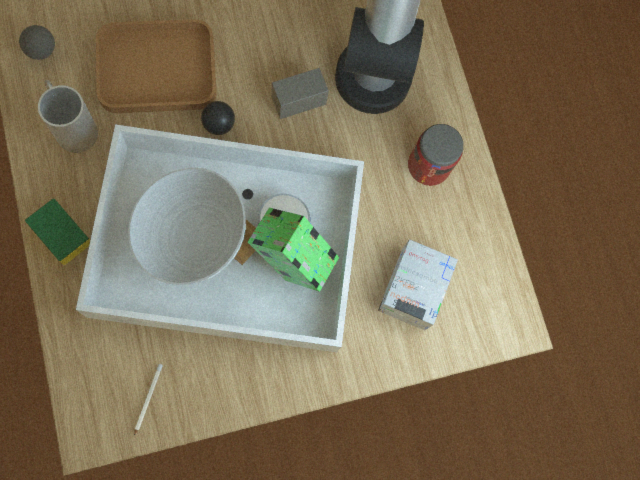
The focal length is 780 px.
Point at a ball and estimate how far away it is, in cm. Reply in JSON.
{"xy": [37, 42], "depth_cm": 129.0}
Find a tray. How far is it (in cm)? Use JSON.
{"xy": [155, 66], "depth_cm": 134.8}
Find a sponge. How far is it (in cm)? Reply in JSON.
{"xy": [58, 231], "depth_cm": 123.2}
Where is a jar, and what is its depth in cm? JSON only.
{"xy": [435, 154], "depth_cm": 123.5}
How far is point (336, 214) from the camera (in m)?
1.306
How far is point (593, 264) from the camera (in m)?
2.187
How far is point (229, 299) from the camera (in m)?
1.257
